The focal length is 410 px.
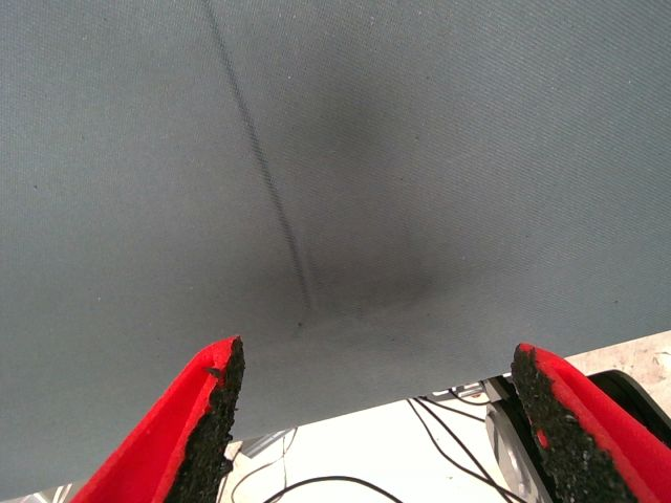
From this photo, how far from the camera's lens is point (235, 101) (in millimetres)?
147

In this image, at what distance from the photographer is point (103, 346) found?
7.38 inches

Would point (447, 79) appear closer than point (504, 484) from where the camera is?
Yes

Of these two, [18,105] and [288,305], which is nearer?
[18,105]

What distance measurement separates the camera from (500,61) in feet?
0.498

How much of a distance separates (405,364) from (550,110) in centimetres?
13.4

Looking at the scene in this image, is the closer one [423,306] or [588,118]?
[588,118]

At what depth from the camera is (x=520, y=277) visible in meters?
0.197

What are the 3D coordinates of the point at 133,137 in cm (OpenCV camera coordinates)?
(-7.6, -4.4, 14.9)

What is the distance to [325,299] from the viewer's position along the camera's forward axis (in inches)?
7.46

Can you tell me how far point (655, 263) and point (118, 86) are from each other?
251 mm

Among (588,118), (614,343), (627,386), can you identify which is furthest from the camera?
(627,386)

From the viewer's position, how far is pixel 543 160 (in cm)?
17.1

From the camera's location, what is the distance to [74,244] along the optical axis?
16.5cm

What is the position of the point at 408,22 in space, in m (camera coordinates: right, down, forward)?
(0.023, -0.082, 0.142)

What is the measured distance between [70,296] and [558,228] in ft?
0.717

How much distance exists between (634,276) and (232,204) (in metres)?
0.198

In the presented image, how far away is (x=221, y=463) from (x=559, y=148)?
6.66 inches

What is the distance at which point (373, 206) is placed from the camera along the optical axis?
172mm

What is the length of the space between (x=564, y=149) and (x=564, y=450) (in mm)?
135

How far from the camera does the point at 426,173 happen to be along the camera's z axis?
16.8cm

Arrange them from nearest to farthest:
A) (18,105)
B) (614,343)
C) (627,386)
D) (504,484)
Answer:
(18,105) → (614,343) → (627,386) → (504,484)

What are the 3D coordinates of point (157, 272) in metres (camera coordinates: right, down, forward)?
(-0.079, 0.007, 0.174)
